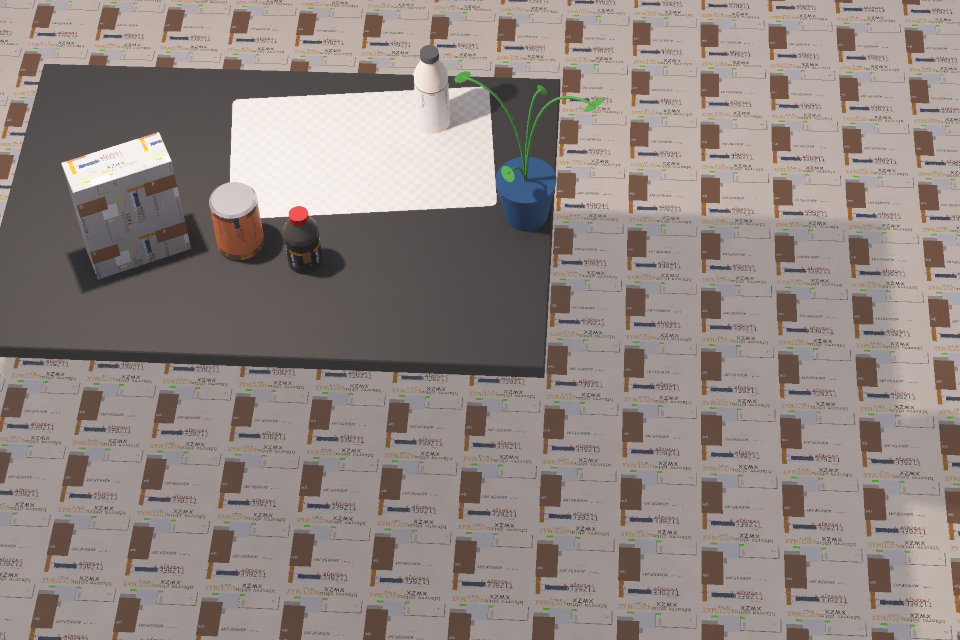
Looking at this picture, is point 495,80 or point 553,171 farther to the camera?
point 495,80

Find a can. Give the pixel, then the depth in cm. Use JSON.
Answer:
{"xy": [236, 220], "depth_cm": 306.4}

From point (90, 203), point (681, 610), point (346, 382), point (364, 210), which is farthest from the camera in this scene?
point (346, 382)

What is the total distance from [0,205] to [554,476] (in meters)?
1.370

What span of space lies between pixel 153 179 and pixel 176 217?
0.102 m

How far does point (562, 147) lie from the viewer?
4365 millimetres

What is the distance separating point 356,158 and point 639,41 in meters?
1.452

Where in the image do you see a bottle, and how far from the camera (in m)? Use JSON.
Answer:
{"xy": [302, 241], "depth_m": 3.061}

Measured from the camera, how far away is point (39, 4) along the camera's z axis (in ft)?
15.328

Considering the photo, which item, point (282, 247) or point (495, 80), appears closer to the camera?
point (282, 247)

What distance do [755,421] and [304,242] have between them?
1.222 m

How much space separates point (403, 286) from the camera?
3.106 metres

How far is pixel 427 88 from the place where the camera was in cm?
320.9

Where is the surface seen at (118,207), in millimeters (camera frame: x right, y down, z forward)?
(-546, -170, 3024)

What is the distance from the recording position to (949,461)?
3858 mm

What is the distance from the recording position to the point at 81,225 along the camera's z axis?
304.7 centimetres

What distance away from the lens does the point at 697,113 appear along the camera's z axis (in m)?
4.415

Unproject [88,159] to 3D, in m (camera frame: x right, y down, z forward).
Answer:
(-0.586, -0.240, 2.999)

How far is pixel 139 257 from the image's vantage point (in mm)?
3128
